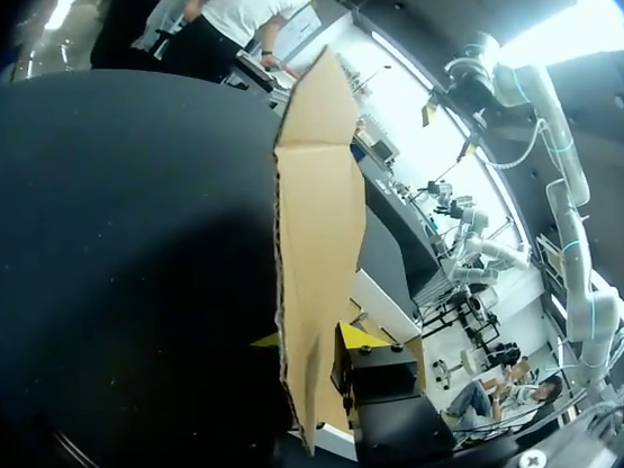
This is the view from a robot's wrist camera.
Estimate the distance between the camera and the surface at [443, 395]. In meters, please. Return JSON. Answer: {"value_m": 1.82}
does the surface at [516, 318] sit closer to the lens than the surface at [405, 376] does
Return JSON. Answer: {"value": false}
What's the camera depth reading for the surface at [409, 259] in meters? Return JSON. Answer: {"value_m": 1.20}
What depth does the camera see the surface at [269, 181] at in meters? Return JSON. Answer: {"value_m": 0.35}
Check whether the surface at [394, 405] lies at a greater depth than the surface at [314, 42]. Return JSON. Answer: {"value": false}
